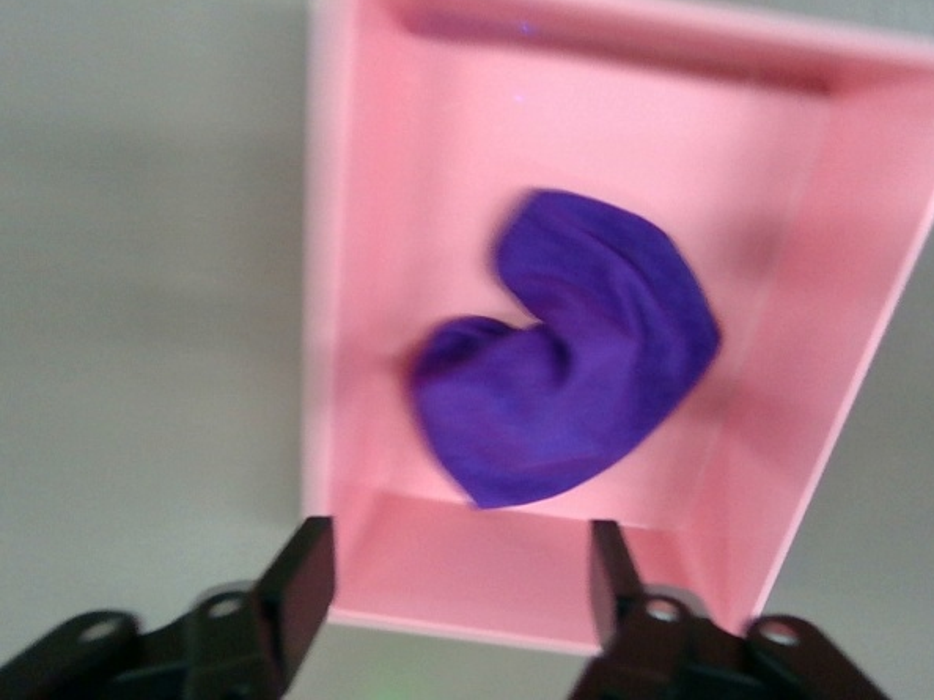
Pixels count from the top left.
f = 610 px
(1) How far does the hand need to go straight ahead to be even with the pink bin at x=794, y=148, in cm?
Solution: 17.7
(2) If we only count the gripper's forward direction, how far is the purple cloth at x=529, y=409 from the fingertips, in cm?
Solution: 16.6
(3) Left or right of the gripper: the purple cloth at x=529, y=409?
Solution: right
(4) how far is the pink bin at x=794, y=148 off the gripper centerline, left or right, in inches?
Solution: 6.6 right
